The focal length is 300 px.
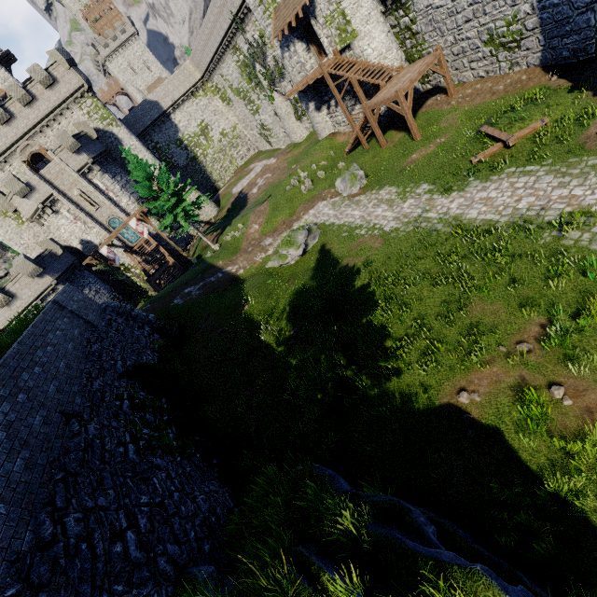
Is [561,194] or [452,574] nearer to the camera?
[452,574]

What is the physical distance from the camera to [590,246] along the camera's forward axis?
856cm

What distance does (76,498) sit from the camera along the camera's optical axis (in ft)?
20.4

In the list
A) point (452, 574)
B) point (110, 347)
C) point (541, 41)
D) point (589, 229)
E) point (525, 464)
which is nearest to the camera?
point (452, 574)

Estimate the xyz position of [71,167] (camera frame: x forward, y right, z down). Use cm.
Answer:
(3275, -2492, -1438)

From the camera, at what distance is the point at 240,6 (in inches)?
1164

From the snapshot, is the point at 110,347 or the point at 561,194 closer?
the point at 561,194

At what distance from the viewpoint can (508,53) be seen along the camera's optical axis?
1630 centimetres

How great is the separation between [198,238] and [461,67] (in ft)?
99.6

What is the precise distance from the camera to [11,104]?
3183cm

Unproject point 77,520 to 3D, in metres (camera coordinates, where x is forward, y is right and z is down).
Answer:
(5.85, -4.32, 4.36)

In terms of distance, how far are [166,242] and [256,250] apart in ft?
69.6

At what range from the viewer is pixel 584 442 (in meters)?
6.11

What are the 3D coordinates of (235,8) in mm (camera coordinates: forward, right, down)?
(30156, -6361, -29261)

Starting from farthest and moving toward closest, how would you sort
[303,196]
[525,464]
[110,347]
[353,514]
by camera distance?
1. [303,196]
2. [110,347]
3. [525,464]
4. [353,514]

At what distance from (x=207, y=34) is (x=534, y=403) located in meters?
48.6

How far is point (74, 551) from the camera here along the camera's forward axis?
17.5ft

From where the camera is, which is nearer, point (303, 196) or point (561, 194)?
point (561, 194)

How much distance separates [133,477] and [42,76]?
43981 mm

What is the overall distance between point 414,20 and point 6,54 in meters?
53.6

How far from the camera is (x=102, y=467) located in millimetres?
7316

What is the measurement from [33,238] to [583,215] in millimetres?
48695

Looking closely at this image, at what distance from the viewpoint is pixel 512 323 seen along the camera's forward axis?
8.51 metres
